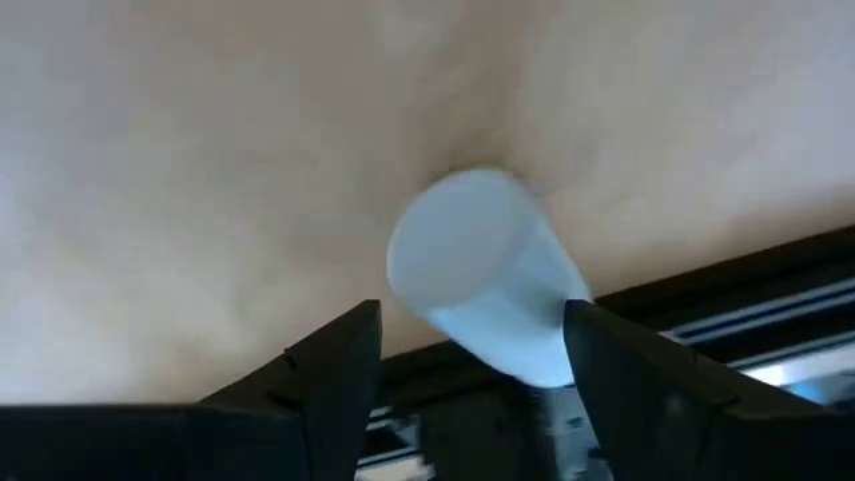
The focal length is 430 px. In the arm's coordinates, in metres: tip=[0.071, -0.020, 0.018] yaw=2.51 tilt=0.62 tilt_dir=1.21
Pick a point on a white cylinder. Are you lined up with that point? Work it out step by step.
White cylinder: pixel (488, 282)
Where the gripper would land if lowered vertically: (448, 229)
Error right in the picture ~ 0.002 m
Error up in the picture ~ 0.018 m (measured in the arm's xy plane; from this camera angle, the point appears below the landing spot)
Picture right, in the arm's axes = (cos(yaw), sin(yaw)) = (cos(2.51), sin(2.51)) = (-0.807, 0.590)
Picture up, in the arm's axes = (-sin(yaw), cos(yaw)) = (-0.590, -0.807)
Move = error right * picture right + error up * picture up = 0.002 * (-0.807, 0.590) + 0.018 * (-0.590, -0.807) = (-0.012, -0.013) m
New position = tip + move = (0.071, -0.020) + (-0.012, -0.013) = (0.059, -0.033) m
Distance to move = sqrt((-0.012)**2 + (-0.013)**2) = 0.018 m
Lined up (within 0.02 m)? 0.018 < 0.02, so yes
